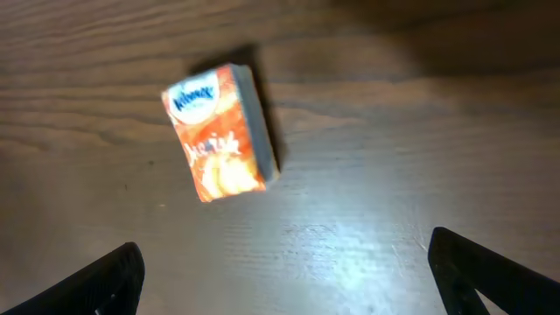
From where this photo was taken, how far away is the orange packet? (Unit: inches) The camera is 6.2 inches from the orange packet.
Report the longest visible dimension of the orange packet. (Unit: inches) Best guess, 2.8 inches.
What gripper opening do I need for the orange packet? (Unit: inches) Around 2.0 inches across.
